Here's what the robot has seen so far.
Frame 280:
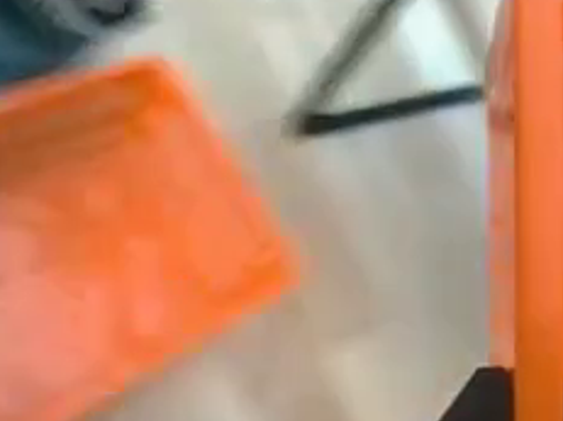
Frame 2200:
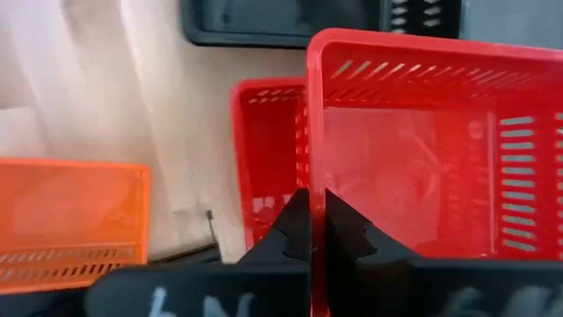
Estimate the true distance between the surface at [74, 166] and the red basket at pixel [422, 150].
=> Approximately 12.7 inches
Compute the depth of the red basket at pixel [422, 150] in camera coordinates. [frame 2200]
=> Approximately 7.6 inches
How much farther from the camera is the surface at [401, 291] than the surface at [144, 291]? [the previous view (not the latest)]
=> Approximately 2.5 inches
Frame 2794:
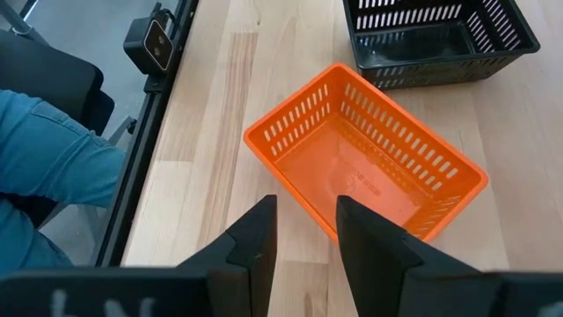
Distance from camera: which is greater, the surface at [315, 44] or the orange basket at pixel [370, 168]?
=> The surface at [315, 44]
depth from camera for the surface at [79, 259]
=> Approximately 40.0 inches
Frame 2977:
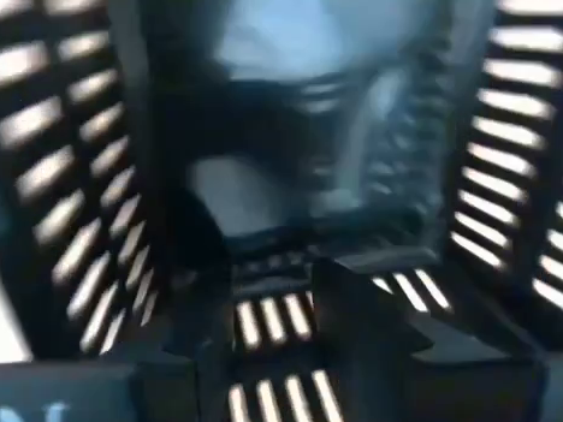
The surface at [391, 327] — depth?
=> Approximately 2.7 inches
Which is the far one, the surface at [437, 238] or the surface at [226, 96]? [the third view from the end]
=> The surface at [226, 96]
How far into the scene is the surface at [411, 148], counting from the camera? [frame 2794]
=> Approximately 9.6 inches
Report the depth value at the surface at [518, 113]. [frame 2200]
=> Approximately 7.4 inches
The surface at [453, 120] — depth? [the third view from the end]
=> Approximately 7.7 inches
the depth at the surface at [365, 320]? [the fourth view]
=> Approximately 3.0 inches
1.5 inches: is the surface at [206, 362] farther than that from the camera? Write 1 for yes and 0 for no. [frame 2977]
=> 1
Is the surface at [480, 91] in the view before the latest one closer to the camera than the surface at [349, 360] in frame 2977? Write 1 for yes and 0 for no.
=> 0
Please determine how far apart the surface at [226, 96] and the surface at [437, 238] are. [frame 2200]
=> Approximately 9.9 inches
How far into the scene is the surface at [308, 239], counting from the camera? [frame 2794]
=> Approximately 9.9 inches
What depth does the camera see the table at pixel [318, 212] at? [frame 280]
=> Approximately 17.1 inches
